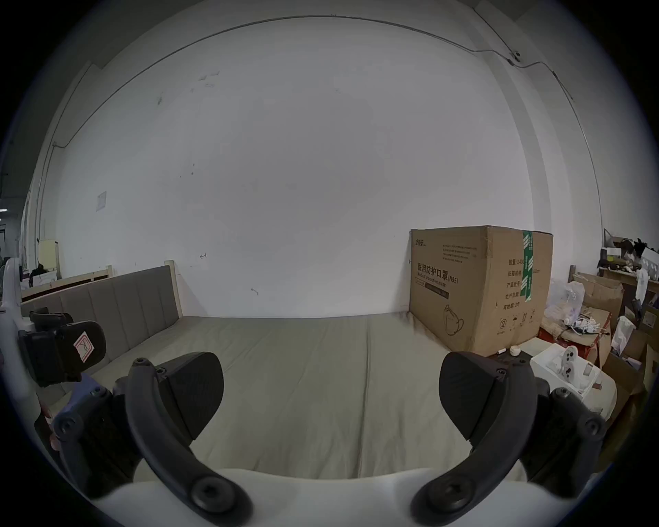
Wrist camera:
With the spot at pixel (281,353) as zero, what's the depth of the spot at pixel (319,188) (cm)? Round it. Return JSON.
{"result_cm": 31}
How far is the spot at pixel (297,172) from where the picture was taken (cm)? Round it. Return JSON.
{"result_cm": 102}
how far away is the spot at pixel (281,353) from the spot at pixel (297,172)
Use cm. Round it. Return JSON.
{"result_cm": 93}
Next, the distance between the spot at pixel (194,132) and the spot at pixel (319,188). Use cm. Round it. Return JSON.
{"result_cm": 102}
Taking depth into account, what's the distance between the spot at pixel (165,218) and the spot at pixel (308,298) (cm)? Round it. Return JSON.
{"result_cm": 113}
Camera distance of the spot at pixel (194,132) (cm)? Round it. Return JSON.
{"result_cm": 93}
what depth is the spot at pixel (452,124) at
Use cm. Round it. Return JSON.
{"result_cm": 95}
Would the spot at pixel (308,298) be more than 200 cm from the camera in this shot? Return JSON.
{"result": false}
